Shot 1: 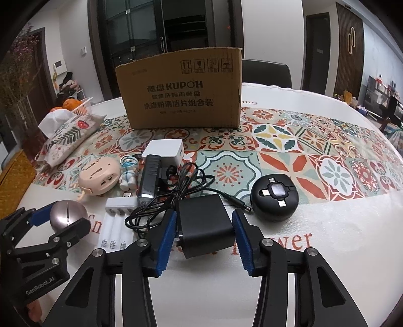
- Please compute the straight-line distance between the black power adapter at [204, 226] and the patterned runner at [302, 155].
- ~0.203 m
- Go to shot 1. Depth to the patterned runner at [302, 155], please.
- Depth: 0.214 m.
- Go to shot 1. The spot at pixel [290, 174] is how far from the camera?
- Its depth is about 0.190 m.
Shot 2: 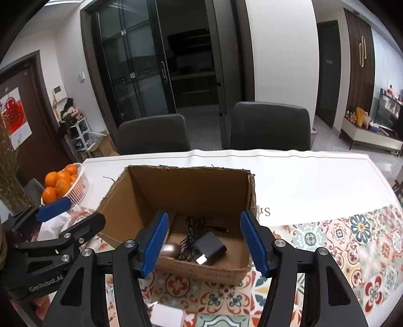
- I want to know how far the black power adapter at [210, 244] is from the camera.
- 0.254 m or so.
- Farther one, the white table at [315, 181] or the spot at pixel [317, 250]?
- Farther: the white table at [315, 181]
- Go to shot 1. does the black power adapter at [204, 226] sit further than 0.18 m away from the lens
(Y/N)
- N
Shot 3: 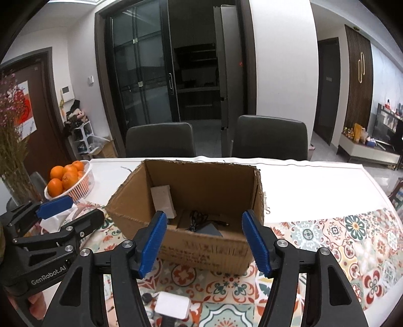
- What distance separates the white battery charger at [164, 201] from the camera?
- The white battery charger at [164, 201] sits about 0.328 m away.
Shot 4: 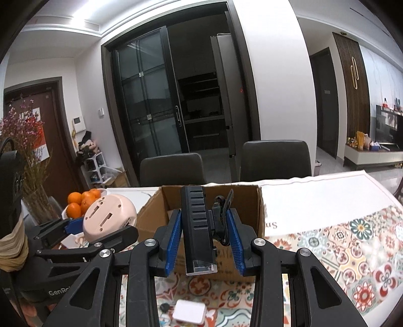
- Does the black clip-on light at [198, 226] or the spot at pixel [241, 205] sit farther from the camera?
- The spot at pixel [241, 205].
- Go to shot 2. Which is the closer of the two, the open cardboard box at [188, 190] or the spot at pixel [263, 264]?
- The spot at pixel [263, 264] sits closer.
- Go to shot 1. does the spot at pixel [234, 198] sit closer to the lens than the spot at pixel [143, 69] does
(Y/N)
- Y
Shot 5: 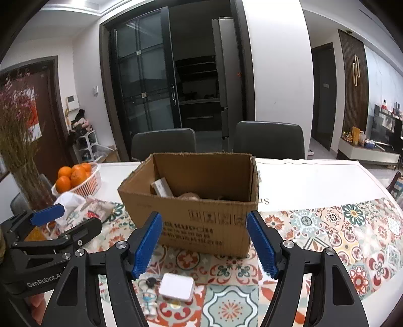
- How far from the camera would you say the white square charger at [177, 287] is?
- Depth: 0.201 m.
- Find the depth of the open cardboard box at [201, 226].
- I'd say 0.226 m.
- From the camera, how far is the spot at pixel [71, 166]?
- Estimated at 1.445 m.
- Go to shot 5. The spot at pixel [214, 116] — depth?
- Its depth is about 3.172 m.
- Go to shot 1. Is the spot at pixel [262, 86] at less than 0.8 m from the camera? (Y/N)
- Y
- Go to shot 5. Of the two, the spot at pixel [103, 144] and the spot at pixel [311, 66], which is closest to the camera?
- The spot at pixel [311, 66] is nearer.
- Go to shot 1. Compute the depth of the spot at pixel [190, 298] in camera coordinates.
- I'd say 0.100 m.
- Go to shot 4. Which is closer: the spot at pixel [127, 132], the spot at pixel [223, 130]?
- The spot at pixel [127, 132] is nearer.
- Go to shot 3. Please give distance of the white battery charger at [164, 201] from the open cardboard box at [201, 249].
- They're about 0.170 m apart.
